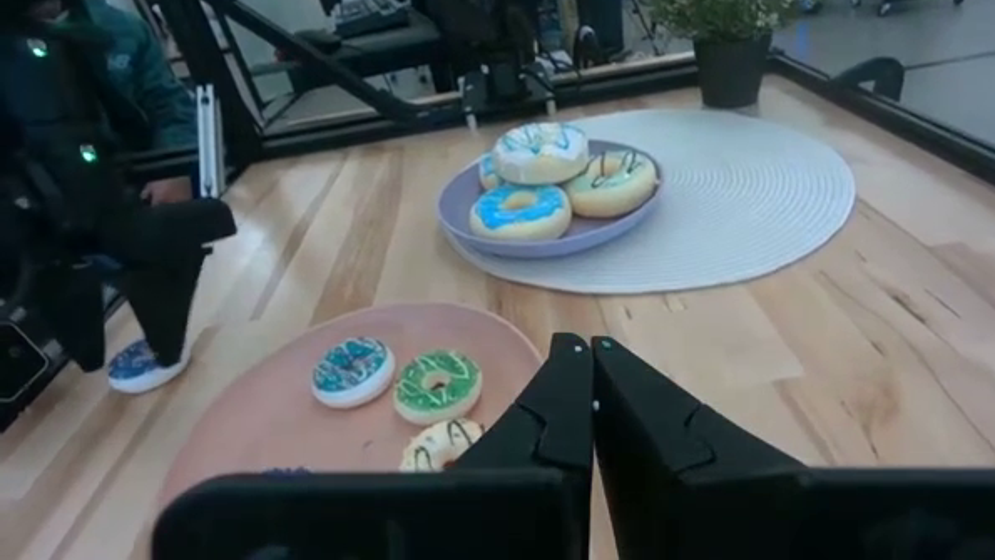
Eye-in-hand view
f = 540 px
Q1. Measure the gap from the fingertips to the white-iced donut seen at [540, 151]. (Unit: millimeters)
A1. The distance from the fingertips to the white-iced donut seen at [540, 151] is 345 millimeters.

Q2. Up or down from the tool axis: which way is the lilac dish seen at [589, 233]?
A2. In the gripper's own frame, pointing straight at the lilac dish seen at [589, 233] requires the gripper to move down.

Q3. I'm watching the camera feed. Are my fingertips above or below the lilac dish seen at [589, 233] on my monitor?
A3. In the picture, the fingertips are below the lilac dish seen at [589, 233].

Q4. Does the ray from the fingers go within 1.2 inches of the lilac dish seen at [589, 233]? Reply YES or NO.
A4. NO

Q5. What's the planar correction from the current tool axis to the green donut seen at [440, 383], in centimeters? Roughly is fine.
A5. To center the green donut seen at [440, 383] on the tool axis, the gripper moves 6 centimeters to the left and 11 centimeters down.

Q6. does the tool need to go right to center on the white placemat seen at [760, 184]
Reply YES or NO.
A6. YES

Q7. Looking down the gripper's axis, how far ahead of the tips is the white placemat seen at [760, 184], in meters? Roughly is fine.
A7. The approach-axis offset between the TCP and the white placemat seen at [760, 184] is 0.37 meters.

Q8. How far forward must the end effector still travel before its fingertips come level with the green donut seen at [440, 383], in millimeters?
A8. The approach depth from the fingertips to the green donut seen at [440, 383] is about 160 millimeters.

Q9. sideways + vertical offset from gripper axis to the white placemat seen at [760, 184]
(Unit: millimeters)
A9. To line the gripper up with the white placemat seen at [760, 184] in its own frame, it should move 184 millimeters to the right and 46 millimeters down.

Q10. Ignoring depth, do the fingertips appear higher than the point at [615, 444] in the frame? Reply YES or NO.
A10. YES.

